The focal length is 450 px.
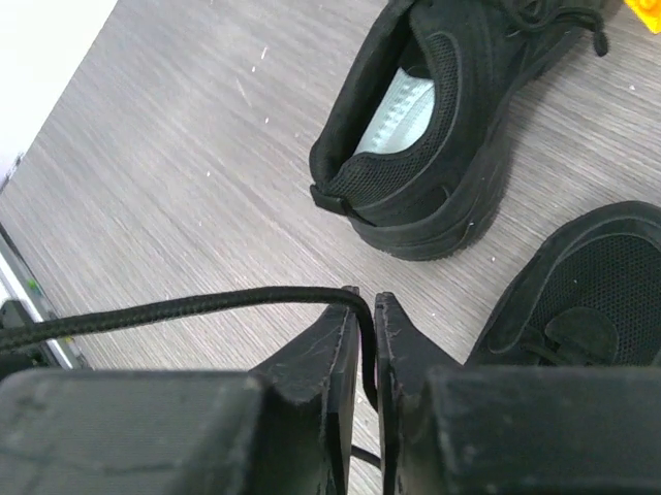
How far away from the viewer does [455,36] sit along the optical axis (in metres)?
0.202

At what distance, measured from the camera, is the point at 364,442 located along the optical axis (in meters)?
0.297

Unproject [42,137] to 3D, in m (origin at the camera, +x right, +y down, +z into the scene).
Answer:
(-0.335, -0.129, 0.554)

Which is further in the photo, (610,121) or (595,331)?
(610,121)

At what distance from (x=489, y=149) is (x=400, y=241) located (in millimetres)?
72

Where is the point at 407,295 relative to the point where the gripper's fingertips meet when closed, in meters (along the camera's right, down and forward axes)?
(0.041, 0.015, 0.151)

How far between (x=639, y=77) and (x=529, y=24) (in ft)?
0.339

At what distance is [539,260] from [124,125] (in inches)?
17.16

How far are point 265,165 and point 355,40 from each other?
125 millimetres

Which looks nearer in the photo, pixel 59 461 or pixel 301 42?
pixel 59 461

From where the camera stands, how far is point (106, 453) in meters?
0.032

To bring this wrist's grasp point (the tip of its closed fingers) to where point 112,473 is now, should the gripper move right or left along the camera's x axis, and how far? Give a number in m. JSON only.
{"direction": "left", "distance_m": 0.027}

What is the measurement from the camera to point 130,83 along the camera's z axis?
49.2cm

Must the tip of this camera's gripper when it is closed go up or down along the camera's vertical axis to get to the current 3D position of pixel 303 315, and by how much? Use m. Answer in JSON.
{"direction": "down", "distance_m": 0.033}

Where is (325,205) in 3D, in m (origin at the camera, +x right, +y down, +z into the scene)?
(-0.002, -0.021, 0.222)

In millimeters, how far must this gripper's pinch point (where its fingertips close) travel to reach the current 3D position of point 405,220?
100

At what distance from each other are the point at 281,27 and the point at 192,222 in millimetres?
190

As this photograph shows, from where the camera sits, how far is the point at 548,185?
266 mm

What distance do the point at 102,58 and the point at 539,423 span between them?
606 millimetres

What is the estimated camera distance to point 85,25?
55.5cm

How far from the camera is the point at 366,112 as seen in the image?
9.55 inches

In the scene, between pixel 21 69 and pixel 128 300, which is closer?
pixel 128 300

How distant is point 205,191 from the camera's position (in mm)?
410

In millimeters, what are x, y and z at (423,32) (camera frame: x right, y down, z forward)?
(44, -101, 205)

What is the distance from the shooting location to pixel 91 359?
0.448 meters

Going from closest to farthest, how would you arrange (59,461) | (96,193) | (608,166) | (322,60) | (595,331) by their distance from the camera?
1. (59,461)
2. (595,331)
3. (608,166)
4. (322,60)
5. (96,193)

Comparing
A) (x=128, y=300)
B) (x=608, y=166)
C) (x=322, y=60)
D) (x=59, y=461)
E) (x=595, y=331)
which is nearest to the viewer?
(x=59, y=461)
